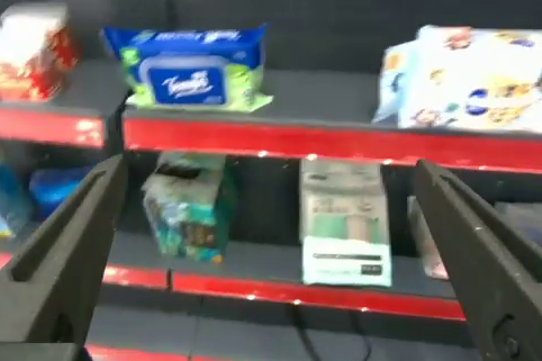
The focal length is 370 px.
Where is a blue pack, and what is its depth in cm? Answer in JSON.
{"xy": [186, 65], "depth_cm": 44.1}
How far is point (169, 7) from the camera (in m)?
0.661
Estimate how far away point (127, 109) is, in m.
0.499
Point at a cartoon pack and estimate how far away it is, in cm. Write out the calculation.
Position in the image: (498, 79)
Opposite edges: (488, 130), (490, 29)
Span in the image = sqrt((490 - 488)^2 + (130 - 29)^2) = 101 px
True span: about 11.6 cm
Distance = focal length * true span / span in the image = 370 * 11.6 / 101 = 42.5 cm
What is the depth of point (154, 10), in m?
0.667
